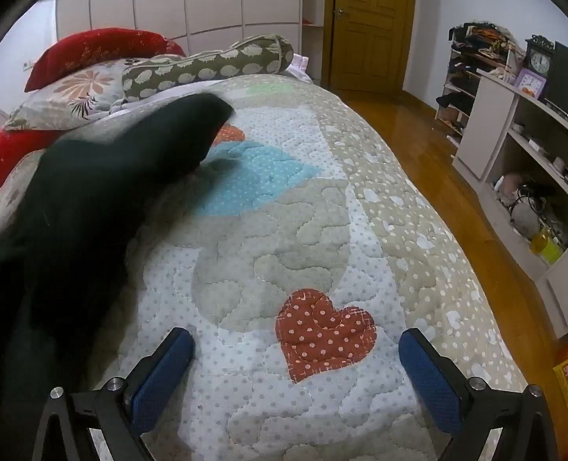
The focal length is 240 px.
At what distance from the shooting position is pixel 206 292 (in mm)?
113

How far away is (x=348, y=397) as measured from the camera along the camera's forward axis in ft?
0.259

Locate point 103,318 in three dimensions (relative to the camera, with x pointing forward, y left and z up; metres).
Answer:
(0.100, 0.099, -0.044)

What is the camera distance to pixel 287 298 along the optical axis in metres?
0.111

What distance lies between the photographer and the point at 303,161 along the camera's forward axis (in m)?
0.182

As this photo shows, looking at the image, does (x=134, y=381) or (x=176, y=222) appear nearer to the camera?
(x=134, y=381)

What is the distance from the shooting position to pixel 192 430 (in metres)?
0.068

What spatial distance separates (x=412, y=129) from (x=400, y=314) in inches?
79.32

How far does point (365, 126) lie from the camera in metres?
0.288

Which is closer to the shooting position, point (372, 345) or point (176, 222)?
point (372, 345)

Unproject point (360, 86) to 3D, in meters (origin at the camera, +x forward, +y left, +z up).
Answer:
(2.338, -0.842, 1.676)

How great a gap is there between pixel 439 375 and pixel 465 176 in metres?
1.535

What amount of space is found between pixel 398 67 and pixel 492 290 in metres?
2.692

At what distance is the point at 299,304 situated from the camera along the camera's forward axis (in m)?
0.108

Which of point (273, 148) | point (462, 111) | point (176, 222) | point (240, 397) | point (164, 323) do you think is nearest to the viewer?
point (240, 397)

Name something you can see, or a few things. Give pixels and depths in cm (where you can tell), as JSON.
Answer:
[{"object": "wooden floor", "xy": [429, 147], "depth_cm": 142.4}, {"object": "wooden door", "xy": [370, 33]}, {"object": "green bolster", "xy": [211, 63], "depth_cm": 44.0}]

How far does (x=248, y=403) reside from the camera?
7.8cm

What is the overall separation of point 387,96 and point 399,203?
290.3 cm
